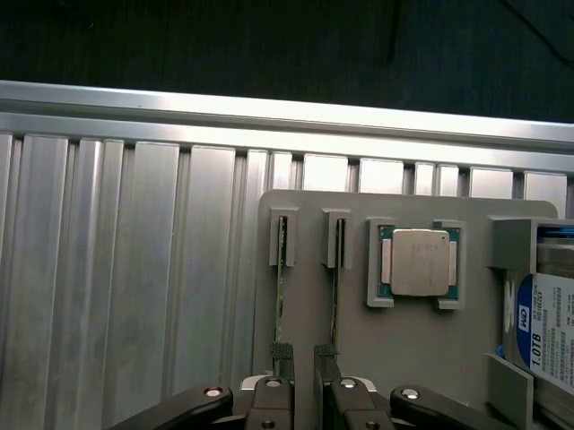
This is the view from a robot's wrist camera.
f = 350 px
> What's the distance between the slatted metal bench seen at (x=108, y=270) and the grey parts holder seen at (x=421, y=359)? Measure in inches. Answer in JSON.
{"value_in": 8.9}
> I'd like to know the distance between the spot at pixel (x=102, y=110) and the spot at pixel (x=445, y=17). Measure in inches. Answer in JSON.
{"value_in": 49.0}
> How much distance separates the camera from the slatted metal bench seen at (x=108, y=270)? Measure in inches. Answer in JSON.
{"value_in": 9.7}
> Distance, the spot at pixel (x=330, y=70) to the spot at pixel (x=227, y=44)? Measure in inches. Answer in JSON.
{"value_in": 13.2}
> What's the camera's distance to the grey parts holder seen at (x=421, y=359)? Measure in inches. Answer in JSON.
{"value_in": 9.4}
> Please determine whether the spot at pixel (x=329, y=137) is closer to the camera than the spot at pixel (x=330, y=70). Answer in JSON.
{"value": true}
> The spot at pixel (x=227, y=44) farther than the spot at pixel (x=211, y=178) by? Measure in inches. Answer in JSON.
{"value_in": 33.7}
